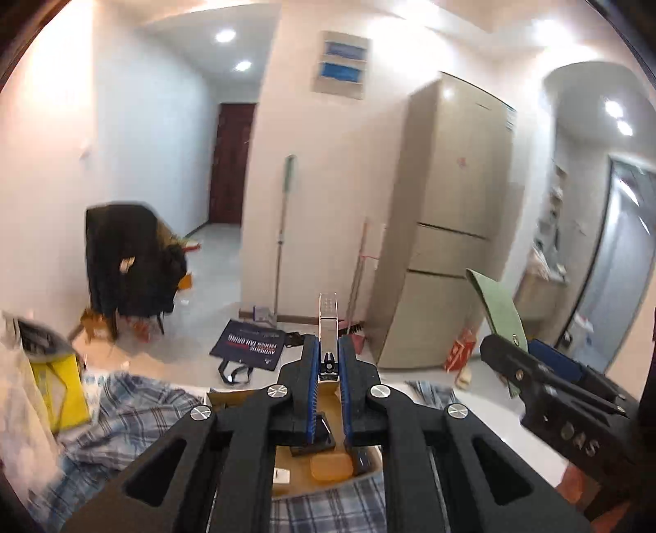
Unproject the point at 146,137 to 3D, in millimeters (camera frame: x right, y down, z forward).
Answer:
(-1778, -1365, 1712)

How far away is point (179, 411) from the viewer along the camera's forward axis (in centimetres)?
30.3

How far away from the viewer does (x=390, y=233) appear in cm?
155.9

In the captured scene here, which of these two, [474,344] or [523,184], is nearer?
[523,184]

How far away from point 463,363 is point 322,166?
167.3 centimetres

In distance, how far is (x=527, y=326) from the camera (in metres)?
2.13

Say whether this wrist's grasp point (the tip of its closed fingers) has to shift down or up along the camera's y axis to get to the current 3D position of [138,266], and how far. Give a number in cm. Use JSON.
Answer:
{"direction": "up", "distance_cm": 8.9}

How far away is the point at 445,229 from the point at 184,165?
10.520 feet

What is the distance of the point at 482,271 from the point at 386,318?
0.66 metres

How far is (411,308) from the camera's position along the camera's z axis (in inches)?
53.49

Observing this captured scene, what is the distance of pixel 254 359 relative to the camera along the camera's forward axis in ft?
4.78

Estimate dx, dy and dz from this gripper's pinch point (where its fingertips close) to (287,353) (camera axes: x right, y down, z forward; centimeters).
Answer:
(-26.0, 46.1, 143.5)

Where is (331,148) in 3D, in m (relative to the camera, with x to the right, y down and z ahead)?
(0.027, -0.798, 1.427)

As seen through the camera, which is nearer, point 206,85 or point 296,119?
point 296,119

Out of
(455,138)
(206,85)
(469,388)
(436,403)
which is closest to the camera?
(436,403)

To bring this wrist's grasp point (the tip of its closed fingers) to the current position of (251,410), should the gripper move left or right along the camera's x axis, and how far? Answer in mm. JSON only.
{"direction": "left", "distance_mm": 24}

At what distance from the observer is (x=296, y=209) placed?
156.0 centimetres

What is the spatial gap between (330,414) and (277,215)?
1.37m

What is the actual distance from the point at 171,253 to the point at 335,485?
1.33m

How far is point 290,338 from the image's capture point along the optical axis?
1701mm

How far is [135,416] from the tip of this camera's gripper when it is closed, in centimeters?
37.9

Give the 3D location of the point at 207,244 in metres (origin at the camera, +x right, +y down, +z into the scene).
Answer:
(-1.650, -0.445, 3.178)

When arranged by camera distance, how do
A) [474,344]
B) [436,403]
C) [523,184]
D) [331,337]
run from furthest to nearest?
[474,344], [523,184], [436,403], [331,337]

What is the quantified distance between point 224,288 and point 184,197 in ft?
5.75

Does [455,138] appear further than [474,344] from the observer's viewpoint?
No

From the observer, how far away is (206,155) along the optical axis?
338.6 centimetres

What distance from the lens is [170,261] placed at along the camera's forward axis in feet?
3.90
